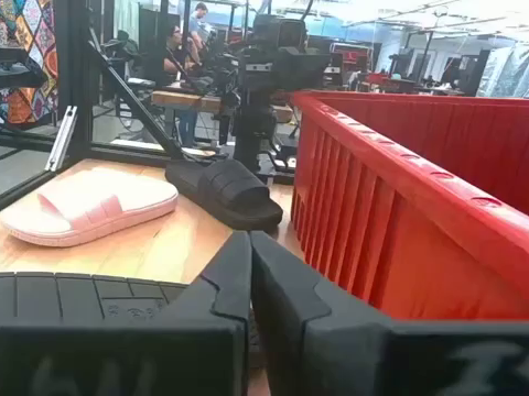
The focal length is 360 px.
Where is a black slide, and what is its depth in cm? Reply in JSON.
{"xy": [220, 186], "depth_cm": 56.3}
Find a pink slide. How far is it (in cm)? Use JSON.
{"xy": [103, 199], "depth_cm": 47.3}
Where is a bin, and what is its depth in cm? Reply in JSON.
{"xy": [431, 191], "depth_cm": 15.9}
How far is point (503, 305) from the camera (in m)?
0.127
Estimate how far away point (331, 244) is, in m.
0.358
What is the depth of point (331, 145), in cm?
35.7
